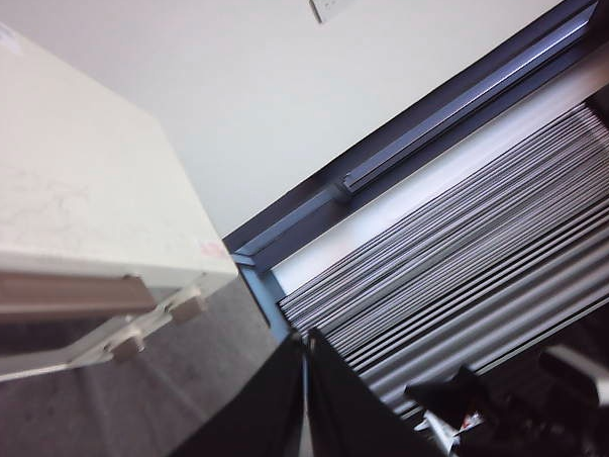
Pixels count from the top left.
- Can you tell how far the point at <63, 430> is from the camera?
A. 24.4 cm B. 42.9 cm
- B
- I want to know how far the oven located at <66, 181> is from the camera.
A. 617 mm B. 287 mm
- B
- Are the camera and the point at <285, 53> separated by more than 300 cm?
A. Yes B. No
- B
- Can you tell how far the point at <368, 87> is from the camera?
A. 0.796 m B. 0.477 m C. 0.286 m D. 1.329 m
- D
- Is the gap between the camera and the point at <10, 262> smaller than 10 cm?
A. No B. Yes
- A
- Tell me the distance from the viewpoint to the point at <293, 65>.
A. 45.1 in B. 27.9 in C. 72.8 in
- A
